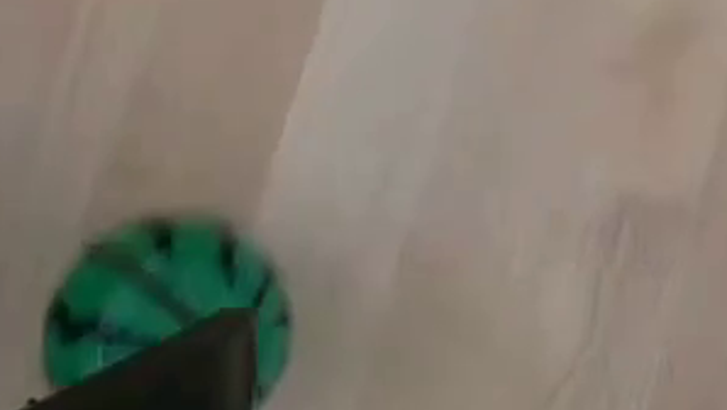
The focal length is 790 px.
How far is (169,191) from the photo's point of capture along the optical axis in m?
0.245

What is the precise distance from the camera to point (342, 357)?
24.5 centimetres

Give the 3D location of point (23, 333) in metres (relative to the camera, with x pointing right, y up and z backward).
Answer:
(-0.097, -0.037, -0.240)

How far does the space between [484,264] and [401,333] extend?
0.034 meters

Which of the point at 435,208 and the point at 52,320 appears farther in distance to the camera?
the point at 435,208

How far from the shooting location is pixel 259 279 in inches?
7.73

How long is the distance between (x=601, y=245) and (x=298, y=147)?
102 mm

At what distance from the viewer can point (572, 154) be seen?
25.4cm

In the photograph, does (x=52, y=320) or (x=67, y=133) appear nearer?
(x=52, y=320)

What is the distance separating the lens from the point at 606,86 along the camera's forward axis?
0.843 ft

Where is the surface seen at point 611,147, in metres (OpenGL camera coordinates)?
(0.083, 0.019, -0.256)

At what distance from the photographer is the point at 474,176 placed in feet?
0.826

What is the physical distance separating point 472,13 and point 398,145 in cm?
5.0

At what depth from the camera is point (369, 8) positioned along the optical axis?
25.4 cm

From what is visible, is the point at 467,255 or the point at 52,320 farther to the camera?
the point at 467,255

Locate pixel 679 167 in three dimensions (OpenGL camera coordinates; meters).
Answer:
(0.107, 0.013, -0.256)

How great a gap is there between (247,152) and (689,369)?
0.159m

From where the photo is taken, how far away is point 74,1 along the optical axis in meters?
0.248

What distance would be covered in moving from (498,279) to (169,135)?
11.1 centimetres

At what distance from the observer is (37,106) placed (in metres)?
0.245

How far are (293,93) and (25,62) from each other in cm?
7.8
